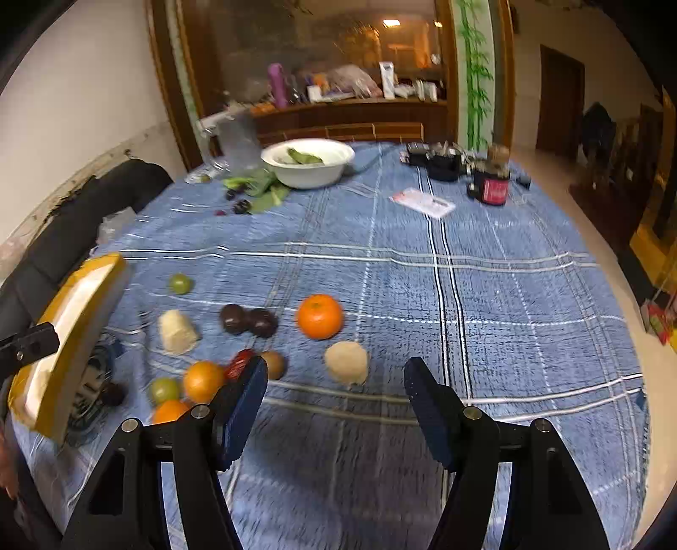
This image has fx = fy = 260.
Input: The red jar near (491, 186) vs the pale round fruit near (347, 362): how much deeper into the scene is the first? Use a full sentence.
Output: How much farther the red jar near (491, 186) is than the pale round fruit near (347, 362) from the camera: 13.0 centimetres.
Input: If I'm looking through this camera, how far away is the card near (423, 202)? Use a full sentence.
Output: Measured from the camera, the card near (423, 202) is 33.6 centimetres away.
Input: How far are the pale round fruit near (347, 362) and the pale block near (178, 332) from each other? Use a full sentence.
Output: The distance of the pale round fruit near (347, 362) from the pale block near (178, 332) is about 14.1 centimetres.
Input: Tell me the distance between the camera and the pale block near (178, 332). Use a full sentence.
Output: In camera coordinates, the pale block near (178, 332) has a depth of 18.8 centimetres.
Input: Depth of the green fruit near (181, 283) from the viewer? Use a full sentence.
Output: The estimated depth of the green fruit near (181, 283) from the camera is 25.6 centimetres.
